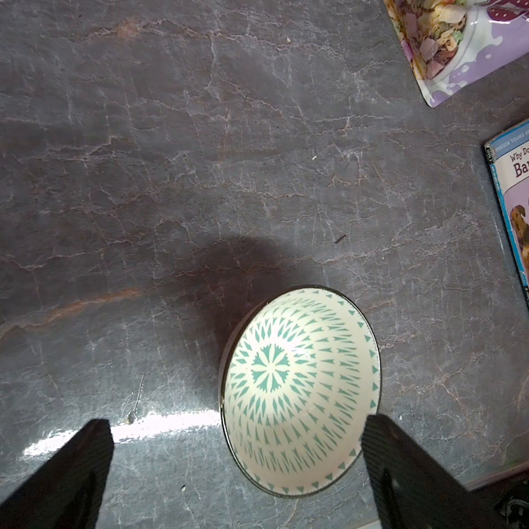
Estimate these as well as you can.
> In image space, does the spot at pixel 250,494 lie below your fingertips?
Yes.
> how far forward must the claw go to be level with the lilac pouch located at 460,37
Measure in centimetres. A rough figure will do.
About 27 centimetres along the axis.
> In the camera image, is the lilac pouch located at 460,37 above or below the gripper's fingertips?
In the camera image, the lilac pouch located at 460,37 is above the gripper's fingertips.
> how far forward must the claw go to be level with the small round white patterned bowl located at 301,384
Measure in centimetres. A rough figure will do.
About 10 centimetres along the axis.
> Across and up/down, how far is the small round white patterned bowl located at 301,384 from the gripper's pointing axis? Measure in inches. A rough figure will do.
The gripper should go 2 inches to the right and 4 inches down.
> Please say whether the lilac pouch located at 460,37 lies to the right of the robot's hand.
Yes
